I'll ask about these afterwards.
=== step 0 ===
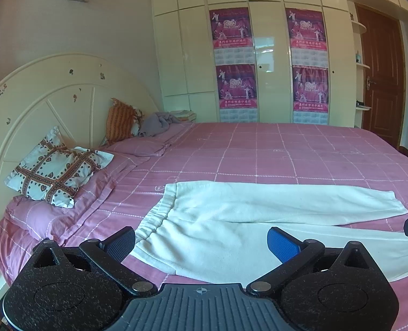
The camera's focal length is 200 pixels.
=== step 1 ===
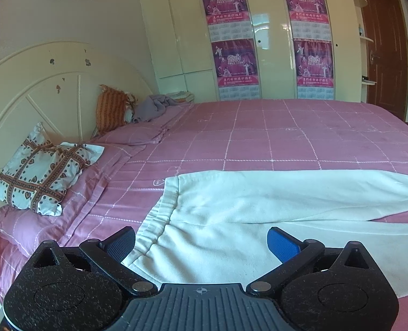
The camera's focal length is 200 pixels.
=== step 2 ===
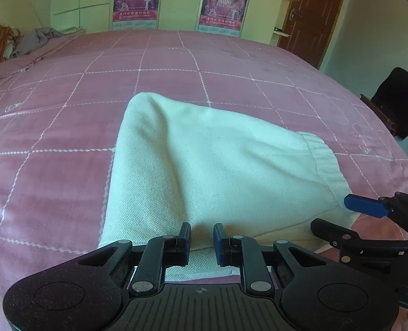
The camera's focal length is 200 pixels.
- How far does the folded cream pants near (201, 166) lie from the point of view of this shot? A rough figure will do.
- 21 cm
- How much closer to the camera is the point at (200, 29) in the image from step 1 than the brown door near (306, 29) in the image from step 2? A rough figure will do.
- 38 cm
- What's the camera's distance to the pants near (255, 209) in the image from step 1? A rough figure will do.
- 42 cm
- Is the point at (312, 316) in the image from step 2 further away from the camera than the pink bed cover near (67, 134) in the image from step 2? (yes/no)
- no
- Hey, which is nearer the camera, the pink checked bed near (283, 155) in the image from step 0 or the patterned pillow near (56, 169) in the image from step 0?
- the patterned pillow
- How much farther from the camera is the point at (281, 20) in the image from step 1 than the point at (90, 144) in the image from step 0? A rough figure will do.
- 26 cm
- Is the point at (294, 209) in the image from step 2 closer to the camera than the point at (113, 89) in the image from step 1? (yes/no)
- yes
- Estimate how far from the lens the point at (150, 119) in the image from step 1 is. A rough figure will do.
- 117 cm
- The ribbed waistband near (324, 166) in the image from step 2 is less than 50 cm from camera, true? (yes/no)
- yes
